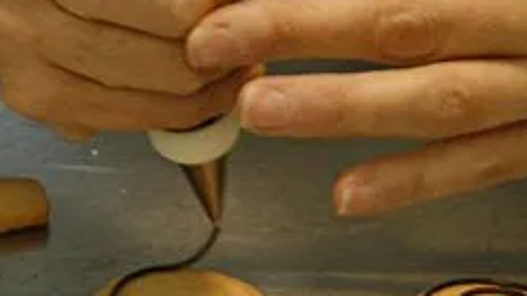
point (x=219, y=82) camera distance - 852mm.
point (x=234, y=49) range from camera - 819mm.
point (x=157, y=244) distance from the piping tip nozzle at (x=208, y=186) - 39mm.
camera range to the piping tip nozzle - 863mm.
